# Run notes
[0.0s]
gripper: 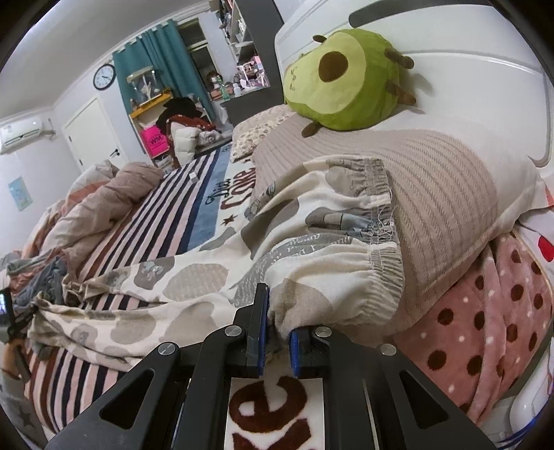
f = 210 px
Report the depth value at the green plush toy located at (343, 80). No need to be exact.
34 centimeters
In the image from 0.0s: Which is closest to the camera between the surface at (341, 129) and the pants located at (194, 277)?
The pants located at (194, 277)
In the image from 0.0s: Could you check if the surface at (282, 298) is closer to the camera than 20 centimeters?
Yep
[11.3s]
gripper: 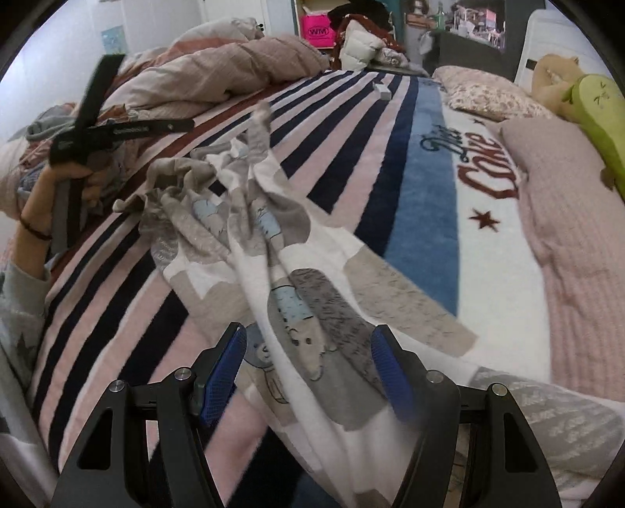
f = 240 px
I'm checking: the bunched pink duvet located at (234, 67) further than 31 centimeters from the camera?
Yep
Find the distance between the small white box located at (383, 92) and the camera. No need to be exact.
48 centimeters
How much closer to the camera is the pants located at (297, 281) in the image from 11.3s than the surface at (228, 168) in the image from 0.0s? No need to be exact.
60 centimeters
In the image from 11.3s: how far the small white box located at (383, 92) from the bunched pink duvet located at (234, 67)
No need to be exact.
42 centimeters
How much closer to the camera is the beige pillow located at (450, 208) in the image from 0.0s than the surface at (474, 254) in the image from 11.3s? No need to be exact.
4 centimeters
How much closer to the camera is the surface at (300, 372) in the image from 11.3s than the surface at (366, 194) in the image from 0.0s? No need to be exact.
5 centimeters
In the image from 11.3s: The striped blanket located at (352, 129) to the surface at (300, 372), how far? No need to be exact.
38 centimeters
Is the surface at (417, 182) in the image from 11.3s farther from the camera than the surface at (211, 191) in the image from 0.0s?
Nope
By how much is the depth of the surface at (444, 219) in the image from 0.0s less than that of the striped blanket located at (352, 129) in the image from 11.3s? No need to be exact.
22 centimeters
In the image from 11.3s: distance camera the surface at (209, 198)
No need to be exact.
25 centimeters
